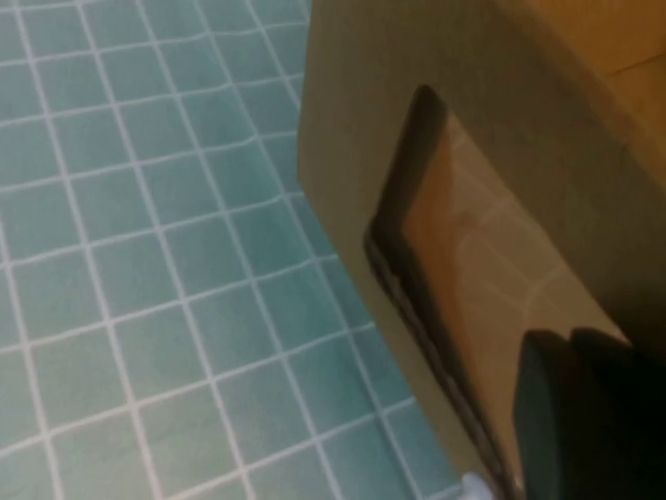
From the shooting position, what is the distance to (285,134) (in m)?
0.440

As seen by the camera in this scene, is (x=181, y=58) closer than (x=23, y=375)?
No

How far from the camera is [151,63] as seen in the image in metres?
0.448

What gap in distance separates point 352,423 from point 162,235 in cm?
15.6

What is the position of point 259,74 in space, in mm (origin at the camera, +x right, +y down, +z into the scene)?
(-48, -135, 466)

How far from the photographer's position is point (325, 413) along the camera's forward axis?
0.340 meters

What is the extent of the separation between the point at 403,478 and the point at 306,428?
0.056 m

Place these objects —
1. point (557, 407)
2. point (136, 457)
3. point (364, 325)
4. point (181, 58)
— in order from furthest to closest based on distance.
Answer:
point (181, 58) → point (364, 325) → point (136, 457) → point (557, 407)

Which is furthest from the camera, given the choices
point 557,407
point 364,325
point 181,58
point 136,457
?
point 181,58

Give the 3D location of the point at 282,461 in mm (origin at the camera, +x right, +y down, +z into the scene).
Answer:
(-21, 104, 321)

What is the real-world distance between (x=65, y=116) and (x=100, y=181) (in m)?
0.058

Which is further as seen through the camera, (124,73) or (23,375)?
(124,73)

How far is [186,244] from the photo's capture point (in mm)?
378

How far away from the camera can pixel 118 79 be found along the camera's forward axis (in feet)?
1.424

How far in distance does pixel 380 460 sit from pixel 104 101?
0.289 metres

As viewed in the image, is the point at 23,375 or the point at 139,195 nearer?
the point at 23,375

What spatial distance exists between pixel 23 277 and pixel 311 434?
17.8 cm

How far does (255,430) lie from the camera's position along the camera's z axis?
0.327 metres

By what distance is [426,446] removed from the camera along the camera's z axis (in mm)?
341

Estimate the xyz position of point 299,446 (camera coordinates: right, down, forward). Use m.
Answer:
(-0.013, 0.098, 0.327)

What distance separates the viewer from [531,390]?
10.5 centimetres

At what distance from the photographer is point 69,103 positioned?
1.361 ft

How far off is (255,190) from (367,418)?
162 mm
